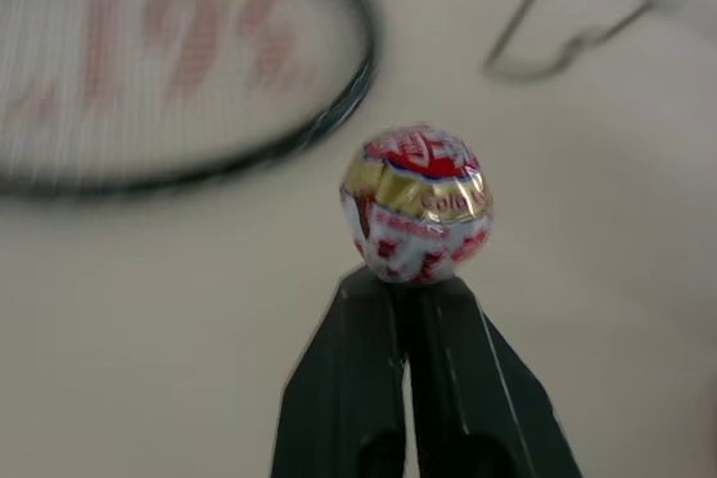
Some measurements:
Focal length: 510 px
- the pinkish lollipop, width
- 22 millimeters
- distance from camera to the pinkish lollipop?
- 76 millimeters
